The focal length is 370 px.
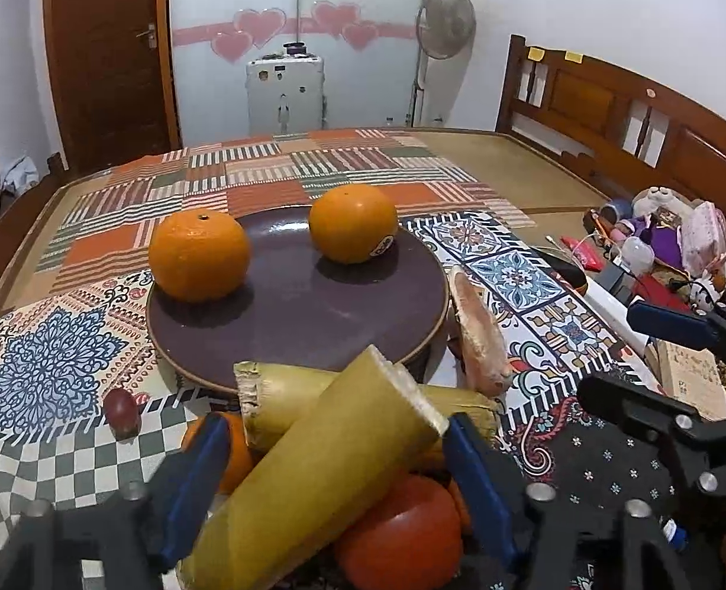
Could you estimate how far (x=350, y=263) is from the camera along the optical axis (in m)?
0.259

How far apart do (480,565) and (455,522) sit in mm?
44

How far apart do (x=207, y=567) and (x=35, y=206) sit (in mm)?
1175

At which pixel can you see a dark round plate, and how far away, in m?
(303, 310), 0.230 m

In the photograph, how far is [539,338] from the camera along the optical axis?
23.4 centimetres

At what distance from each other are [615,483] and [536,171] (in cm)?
126.1

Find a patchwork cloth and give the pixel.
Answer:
[42,357]

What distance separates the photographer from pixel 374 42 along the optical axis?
5.858 feet

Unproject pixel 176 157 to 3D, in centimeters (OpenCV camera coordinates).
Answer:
(-60.9, -47.4, 103.9)

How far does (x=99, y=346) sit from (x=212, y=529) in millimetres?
181

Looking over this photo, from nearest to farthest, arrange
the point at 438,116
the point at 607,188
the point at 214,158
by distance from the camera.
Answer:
the point at 214,158 < the point at 607,188 < the point at 438,116

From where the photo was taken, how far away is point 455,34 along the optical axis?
1439 mm

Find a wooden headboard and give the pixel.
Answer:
(634, 126)

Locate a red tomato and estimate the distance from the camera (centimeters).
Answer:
(400, 541), 9.4 centimeters

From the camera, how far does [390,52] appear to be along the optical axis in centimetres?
185.0

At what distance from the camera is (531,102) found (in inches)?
53.33

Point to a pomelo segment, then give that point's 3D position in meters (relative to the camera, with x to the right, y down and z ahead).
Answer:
(477, 339), at (0.053, 0.020, 0.160)

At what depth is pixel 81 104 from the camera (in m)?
1.686

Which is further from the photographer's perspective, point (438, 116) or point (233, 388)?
point (438, 116)

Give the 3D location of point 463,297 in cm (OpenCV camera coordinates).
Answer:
(6.1, 0.1, 21.4)

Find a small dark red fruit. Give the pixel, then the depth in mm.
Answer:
(121,410), 154 mm

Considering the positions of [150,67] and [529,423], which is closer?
[529,423]

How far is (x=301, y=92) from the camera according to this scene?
1514 millimetres
